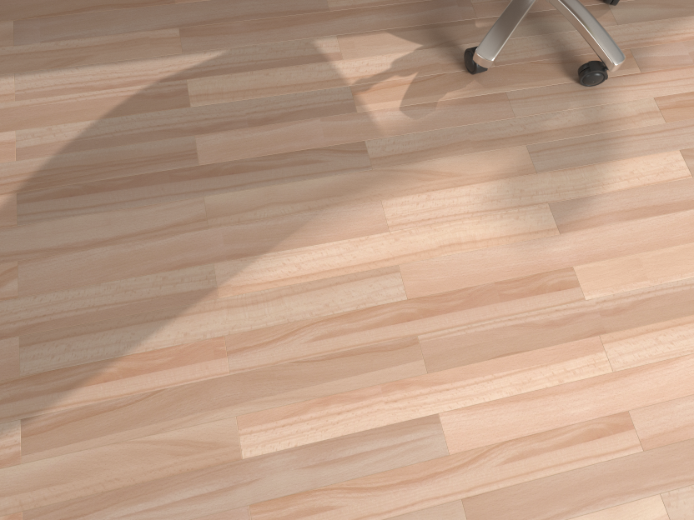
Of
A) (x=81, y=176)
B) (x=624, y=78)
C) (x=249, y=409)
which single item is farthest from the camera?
(x=624, y=78)

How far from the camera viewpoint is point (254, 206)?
1.75 meters

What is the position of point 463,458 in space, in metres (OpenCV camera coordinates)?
(0.24, 0.41, 1.58)

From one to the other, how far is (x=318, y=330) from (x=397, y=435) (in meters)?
0.28

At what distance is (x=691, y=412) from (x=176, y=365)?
1130 mm

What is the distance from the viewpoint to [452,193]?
5.94 ft

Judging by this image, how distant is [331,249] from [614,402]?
71 cm

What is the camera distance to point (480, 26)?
6.61 feet

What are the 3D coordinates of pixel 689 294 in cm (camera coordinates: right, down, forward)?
(82, 8, 176)

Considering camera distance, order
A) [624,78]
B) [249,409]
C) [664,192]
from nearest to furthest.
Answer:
1. [249,409]
2. [664,192]
3. [624,78]

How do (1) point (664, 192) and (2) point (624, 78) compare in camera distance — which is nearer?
(1) point (664, 192)

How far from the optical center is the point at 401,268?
173 cm

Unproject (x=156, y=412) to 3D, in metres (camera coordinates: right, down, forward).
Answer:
(-0.39, 0.31, 1.57)

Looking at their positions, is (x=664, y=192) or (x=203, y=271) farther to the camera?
(x=664, y=192)

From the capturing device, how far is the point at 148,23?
6.31 feet

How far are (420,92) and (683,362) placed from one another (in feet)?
3.00

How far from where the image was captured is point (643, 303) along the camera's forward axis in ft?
5.73

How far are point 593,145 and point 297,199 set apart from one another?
0.80 meters

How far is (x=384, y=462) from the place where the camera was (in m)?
1.57

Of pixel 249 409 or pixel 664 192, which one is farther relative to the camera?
pixel 664 192

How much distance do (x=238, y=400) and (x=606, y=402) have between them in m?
0.80

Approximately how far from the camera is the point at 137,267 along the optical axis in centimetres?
167

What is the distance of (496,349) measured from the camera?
1675mm
